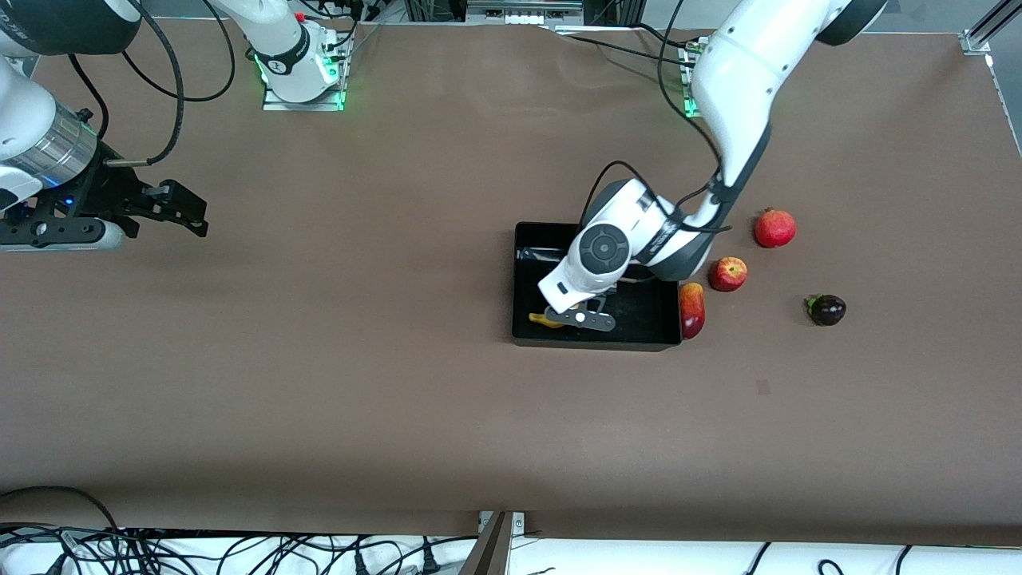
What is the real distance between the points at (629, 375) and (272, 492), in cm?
72.3
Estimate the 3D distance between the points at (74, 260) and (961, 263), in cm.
192.4
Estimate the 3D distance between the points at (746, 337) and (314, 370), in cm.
88.7
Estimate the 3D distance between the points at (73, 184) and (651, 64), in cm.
119.6
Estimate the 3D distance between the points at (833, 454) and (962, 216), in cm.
64.2
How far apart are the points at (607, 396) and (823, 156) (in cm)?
76.9
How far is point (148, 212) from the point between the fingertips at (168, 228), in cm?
8.4
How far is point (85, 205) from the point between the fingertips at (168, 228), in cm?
13.7
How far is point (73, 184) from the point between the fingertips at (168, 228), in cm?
18.4
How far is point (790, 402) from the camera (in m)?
1.036
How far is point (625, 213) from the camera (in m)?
0.733
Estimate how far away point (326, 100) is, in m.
1.283
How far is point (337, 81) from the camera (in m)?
1.279
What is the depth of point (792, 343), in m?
1.073
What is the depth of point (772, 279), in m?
1.119
